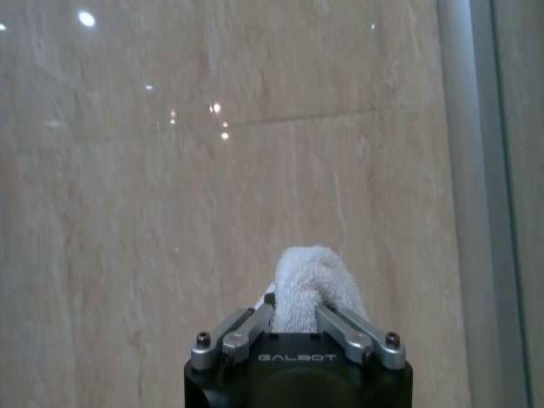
Prompt: what is distance of the towel at (310, 286) to the camera
[cm]
Response: 17.4cm from the camera.

Prompt: Hey, which is nearer the camera, the spot at (276, 358) or the spot at (185, 223)?
Response: Going with the spot at (276, 358).

Prompt: At what distance from the camera does the spot at (396, 221) appear, in cm?
Response: Maybe 30.2cm.

